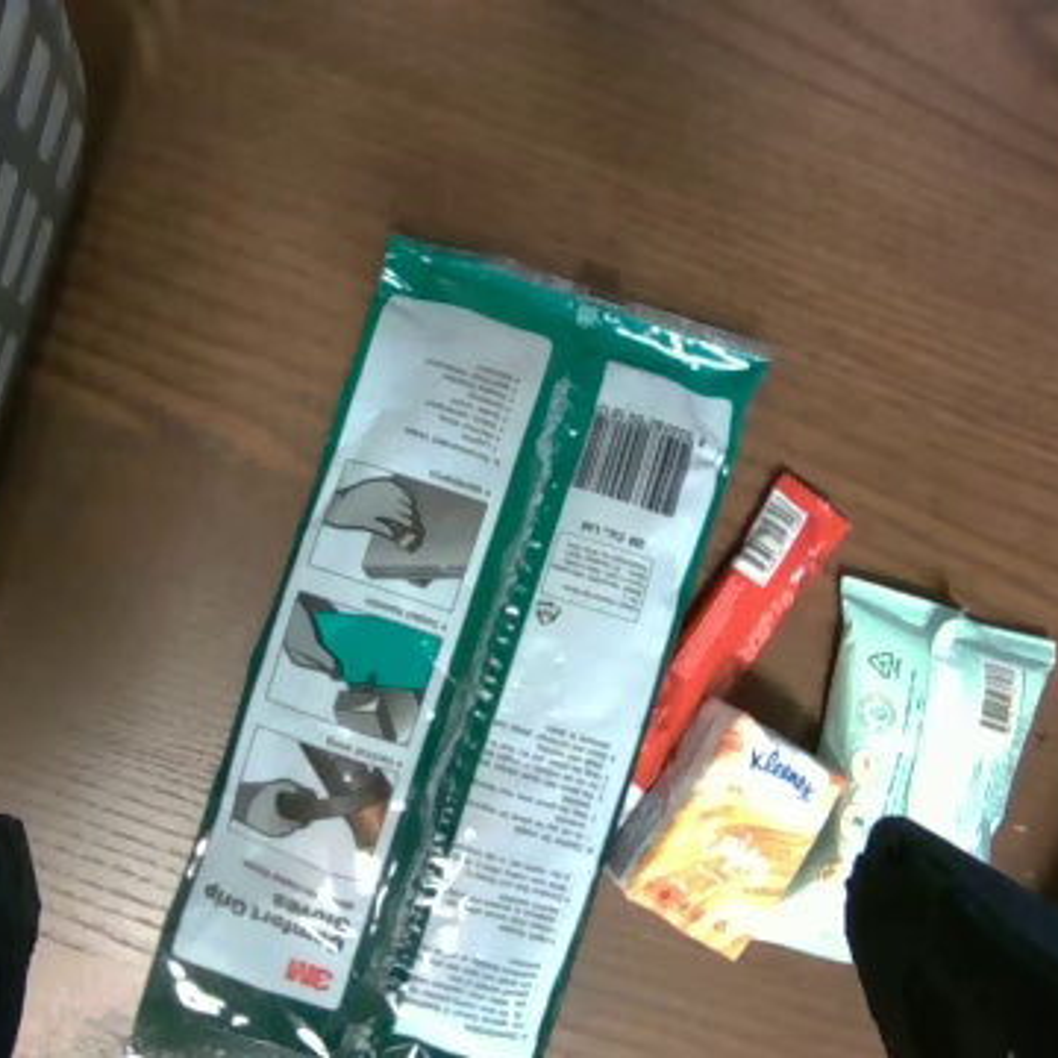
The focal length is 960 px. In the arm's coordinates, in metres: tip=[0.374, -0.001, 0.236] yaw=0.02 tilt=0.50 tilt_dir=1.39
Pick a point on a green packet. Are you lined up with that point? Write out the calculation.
Green packet: pixel (533, 445)
Going straight down, the gripper lands at: (363, 652)
Gap right in the picture ~ 0.056 m
Gap up in the picture ~ 0.071 m
Picture right, in the arm's axes = (cos(yaw), sin(yaw)) = (cos(0.02), sin(0.02)) = (1.000, 0.020)
Picture up, in the arm's axes = (-sin(yaw), cos(yaw)) = (-0.020, 1.000)
Move = gap right * picture right + gap up * picture up = 0.056 * (1.000, 0.020) + 0.071 * (-0.020, 1.000) = (0.055, 0.072) m
New position = tip + move = (0.374, -0.001) + (0.055, 0.072) = (0.429, 0.071) m
Distance to move = sqrt(0.055**2 + 0.072**2) = 0.091 m
Lined up (within 0.02 m)? 0.091 >= 0.02, so no
